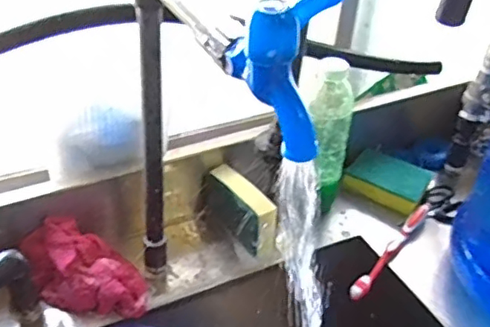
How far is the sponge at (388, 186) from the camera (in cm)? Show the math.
Opposite edges: (349, 165), (422, 197)
Physical size ≈ 11.2 cm
Size in the image = √((422 − 349)² + (197 − 165)²) = 80 px
Focal length ≈ 570 px
Depth = focal length × physical size / size in the image = 570 × 11.2 / 80 = 79.8 cm
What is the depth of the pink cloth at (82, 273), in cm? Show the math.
Opposite edges: (32, 230), (138, 317)
Physical size ≈ 15.3 cm
Size in the image = √((138 − 32)² + (317 − 230)²) = 137 px
Depth = focal length × physical size / size in the image = 570 × 15.3 / 137 = 63.7 cm
